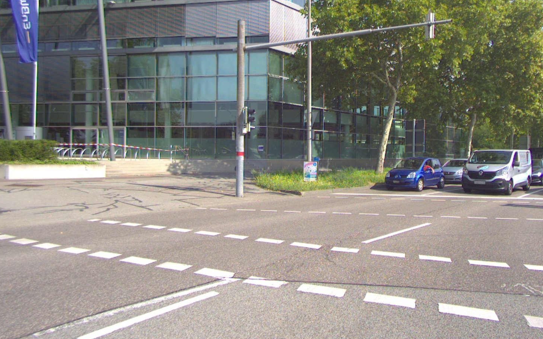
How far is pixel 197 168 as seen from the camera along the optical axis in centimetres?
2458

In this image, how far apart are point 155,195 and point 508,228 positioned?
10272mm

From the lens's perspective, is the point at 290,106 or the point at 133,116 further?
the point at 133,116

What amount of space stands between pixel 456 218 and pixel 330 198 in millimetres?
4566

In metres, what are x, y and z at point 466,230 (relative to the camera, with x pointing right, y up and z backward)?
(4.01, -1.21, -7.49)

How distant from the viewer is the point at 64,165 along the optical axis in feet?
62.2

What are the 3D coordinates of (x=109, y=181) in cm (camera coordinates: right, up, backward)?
(-696, -50, -1596)

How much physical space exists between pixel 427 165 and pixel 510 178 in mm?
3464

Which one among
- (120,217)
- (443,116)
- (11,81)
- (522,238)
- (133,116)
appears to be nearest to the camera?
(522,238)

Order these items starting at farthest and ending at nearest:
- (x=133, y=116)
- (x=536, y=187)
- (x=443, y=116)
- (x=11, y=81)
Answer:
(x=133, y=116), (x=443, y=116), (x=11, y=81), (x=536, y=187)

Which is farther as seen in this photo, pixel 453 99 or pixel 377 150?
pixel 453 99

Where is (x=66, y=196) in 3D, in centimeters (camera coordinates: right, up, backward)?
(-638, -80, -1161)

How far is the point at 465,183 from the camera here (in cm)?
1584

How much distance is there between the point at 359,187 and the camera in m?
17.4

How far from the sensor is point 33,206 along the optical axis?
397 inches

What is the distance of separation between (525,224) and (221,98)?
77.9ft

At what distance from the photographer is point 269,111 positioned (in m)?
43.8

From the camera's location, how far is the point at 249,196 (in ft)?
42.8

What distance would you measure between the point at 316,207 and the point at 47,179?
39.3ft

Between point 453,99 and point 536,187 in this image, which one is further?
point 453,99

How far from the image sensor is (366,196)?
44.0 ft

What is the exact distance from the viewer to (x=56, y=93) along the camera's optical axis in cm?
3174

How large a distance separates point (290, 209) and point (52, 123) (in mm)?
29184
